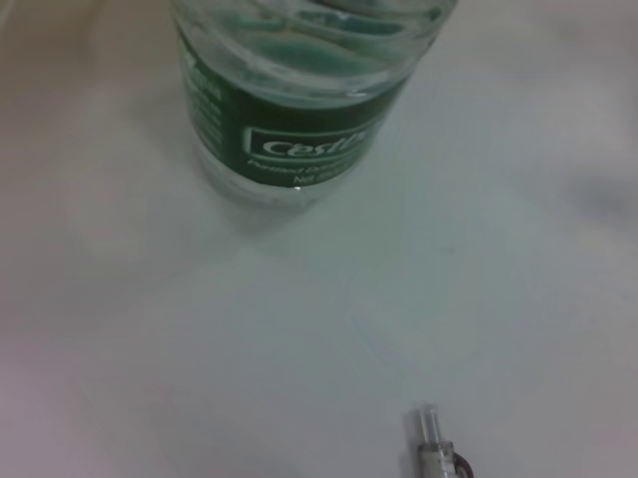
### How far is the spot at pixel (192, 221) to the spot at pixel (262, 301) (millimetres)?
35

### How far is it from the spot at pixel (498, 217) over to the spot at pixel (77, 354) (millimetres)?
147

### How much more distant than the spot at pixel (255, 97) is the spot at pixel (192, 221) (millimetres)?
76

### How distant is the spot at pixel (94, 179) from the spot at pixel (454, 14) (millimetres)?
145

